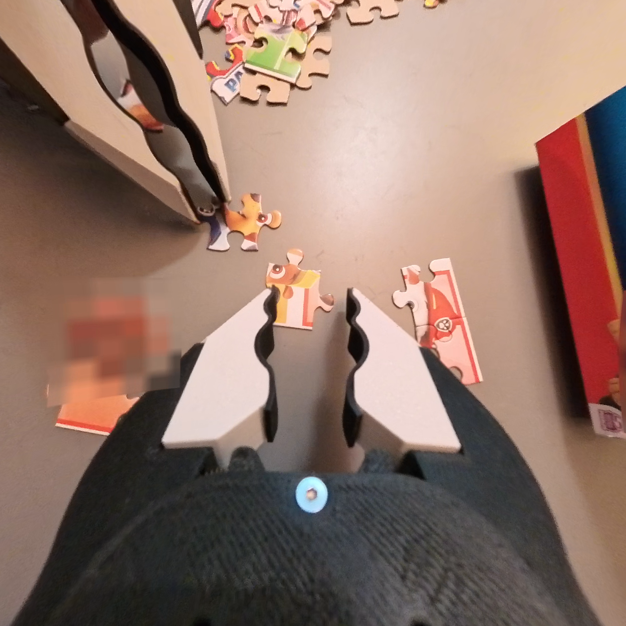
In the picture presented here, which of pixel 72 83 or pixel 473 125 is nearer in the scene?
pixel 72 83

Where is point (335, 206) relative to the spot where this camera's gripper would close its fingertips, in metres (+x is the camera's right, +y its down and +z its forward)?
(0.015, -0.057, 0.023)

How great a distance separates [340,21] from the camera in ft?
0.65

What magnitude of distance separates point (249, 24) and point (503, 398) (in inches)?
12.28

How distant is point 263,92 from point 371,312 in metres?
0.18

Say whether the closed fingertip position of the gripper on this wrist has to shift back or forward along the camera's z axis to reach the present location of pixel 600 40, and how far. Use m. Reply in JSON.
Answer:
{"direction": "forward", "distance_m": 0.050}

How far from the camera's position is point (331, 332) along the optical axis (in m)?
0.16

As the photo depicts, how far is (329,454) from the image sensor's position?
0.15 meters

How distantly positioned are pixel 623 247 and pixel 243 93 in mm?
243

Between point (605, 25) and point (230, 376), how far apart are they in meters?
0.37

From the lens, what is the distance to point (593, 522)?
0.497ft

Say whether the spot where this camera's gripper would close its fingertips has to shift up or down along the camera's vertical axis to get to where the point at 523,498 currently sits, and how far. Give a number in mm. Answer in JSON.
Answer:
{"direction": "down", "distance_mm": 52}

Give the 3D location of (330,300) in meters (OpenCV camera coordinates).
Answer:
(0.011, -0.008, 0.166)

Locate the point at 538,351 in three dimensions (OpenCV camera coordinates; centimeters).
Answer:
(14.3, 2.5, 16.6)

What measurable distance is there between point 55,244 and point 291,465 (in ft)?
0.65

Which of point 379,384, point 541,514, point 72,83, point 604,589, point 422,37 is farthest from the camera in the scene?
point 422,37

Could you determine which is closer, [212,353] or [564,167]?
[212,353]

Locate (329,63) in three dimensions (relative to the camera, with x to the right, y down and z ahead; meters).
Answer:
(0.012, -0.181, 0.190)

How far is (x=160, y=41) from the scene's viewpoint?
0.11 meters

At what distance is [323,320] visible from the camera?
0.16m

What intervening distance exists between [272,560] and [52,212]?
22.7cm

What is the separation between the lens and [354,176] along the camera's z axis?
17.9 centimetres

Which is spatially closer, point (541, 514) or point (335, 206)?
point (541, 514)

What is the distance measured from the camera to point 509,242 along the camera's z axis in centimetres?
17.6

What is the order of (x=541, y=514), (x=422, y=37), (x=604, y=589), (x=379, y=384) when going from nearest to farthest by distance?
(x=541, y=514) < (x=379, y=384) < (x=604, y=589) < (x=422, y=37)

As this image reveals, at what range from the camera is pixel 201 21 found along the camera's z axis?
0.19 m

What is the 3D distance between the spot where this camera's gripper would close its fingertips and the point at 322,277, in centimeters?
1.8
